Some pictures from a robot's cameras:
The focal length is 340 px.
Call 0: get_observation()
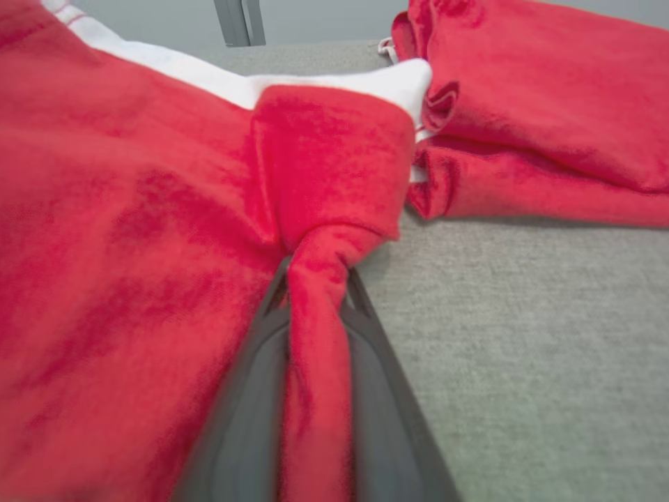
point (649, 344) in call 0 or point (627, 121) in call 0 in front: Point (649, 344) in call 0.
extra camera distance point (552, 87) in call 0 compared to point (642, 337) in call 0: 4 centimeters.
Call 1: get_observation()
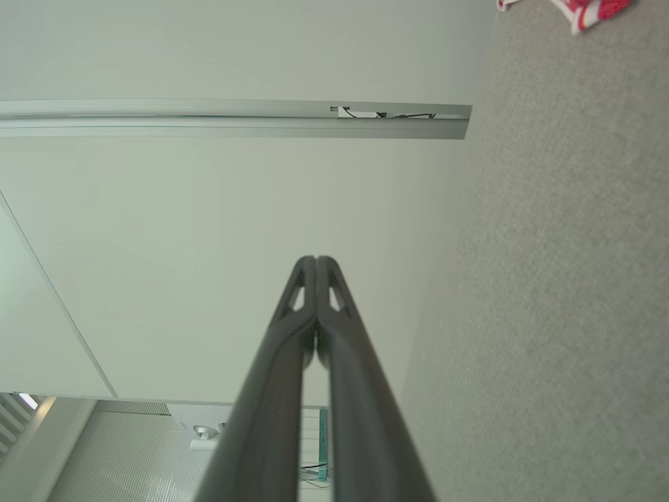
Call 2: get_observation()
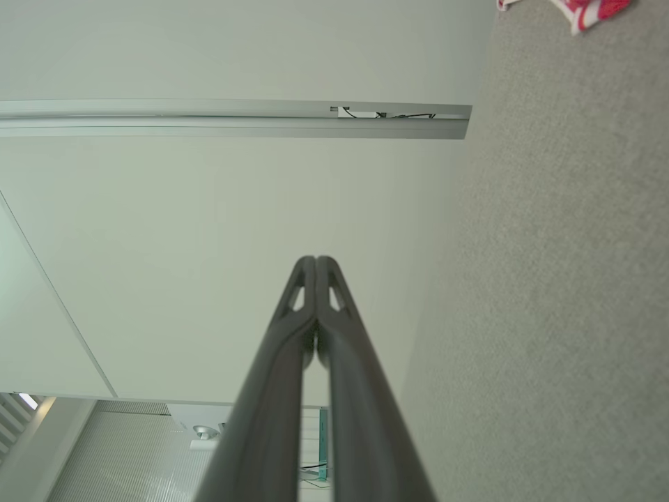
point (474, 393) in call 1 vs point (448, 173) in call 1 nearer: Point (474, 393) in call 1.
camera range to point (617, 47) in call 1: 16 centimeters.
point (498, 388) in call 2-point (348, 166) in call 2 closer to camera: Point (498, 388) in call 2.
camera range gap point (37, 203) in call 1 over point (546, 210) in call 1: 52 centimeters.
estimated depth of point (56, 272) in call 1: 86 centimeters.
